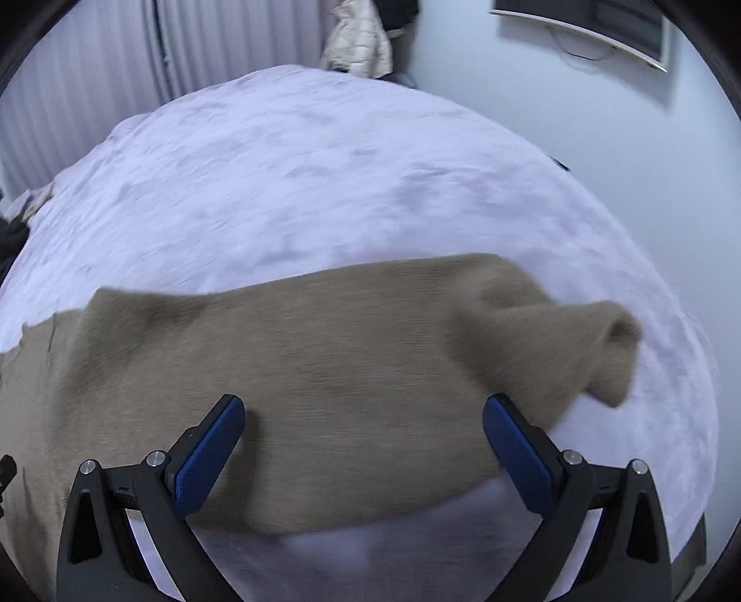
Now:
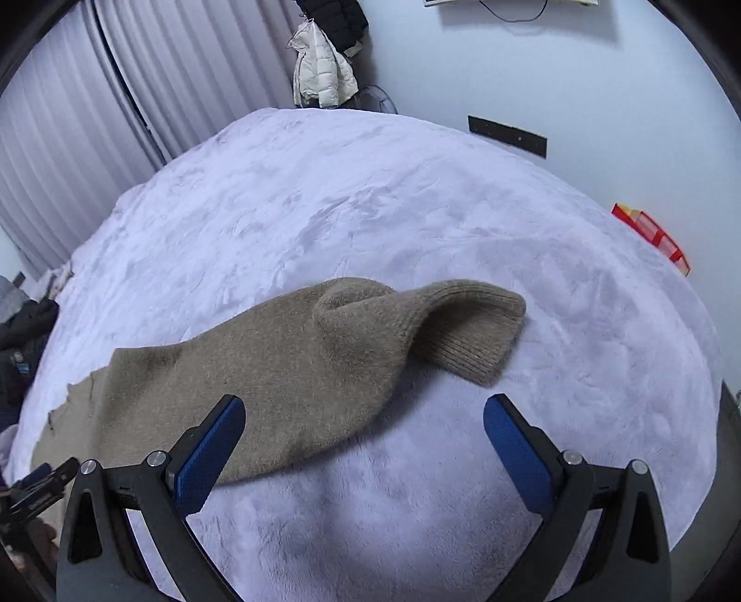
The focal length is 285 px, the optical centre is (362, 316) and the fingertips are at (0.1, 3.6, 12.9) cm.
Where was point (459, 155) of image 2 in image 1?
[552, 167]
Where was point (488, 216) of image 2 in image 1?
[594, 239]
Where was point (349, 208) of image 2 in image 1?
[455, 182]
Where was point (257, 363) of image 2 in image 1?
[362, 350]
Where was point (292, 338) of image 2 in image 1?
[416, 325]
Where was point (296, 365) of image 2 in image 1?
[425, 364]
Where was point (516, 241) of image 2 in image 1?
[621, 272]
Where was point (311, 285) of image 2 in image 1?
[434, 257]
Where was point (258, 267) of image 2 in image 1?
[330, 216]
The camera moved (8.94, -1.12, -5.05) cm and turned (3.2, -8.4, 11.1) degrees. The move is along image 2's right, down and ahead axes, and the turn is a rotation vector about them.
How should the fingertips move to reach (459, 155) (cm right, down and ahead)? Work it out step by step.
Same point in image 1: (552, 167)
Lens distortion: too large to triangulate
Depth by eye ≈ 23.7 cm
Right of the camera ≈ 9.5 cm
Down from the camera ≈ -15.9 cm
From the fingertips = (right, down, depth) - fingertips = (9.5, -15.9, 23.7) - (0.1, 3.6, 12.9) = (9.4, -19.5, 10.8) cm
Is that point where the fingertips would close? no
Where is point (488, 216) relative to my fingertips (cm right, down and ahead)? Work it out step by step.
Same point in image 1: (594, 239)
Lens distortion: too large to triangulate
Depth by eye ≈ 18.2 cm
Right of the camera ≈ 9.1 cm
Down from the camera ≈ -7.2 cm
From the fingertips = (right, down, depth) - fingertips = (9.1, -7.2, 18.2) - (0.1, 3.6, 12.9) = (9.0, -10.8, 5.3) cm
Is that point where the fingertips would close? no
